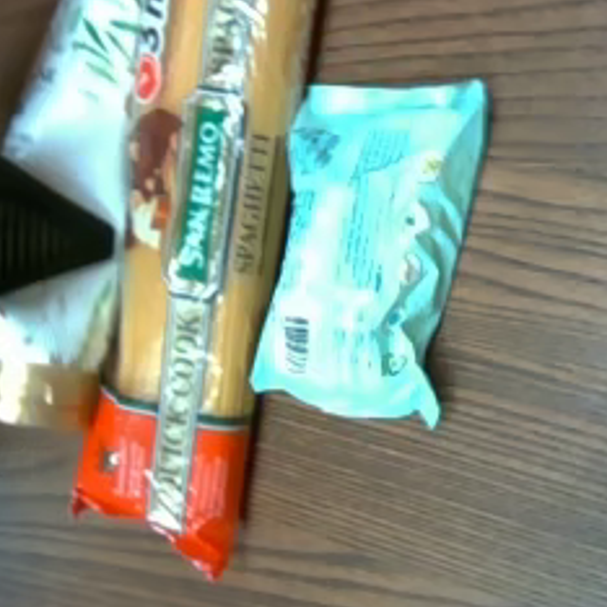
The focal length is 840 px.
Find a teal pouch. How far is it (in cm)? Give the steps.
Pixel: (385, 141)
Edge pixels: (343, 416), (395, 88)
Size in the image = √((395 − 343)² + (416 − 88)²) = 332 px
Physical size ≈ 12.7 cm
Distance = focal length × physical size ÷ size in the image = 840 × 12.7 ÷ 332 = 32.1 cm
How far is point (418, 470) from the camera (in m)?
0.342
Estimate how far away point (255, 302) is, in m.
0.344
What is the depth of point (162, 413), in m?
0.355
